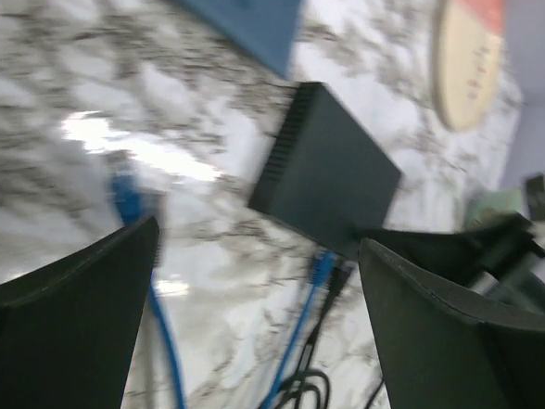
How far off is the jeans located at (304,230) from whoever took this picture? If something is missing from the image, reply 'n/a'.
n/a

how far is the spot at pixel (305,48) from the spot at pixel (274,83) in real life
About 4.1 cm

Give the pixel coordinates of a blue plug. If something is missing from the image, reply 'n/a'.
(322,267)

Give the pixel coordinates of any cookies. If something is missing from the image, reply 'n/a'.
n/a

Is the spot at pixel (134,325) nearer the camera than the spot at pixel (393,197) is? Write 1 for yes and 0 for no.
1

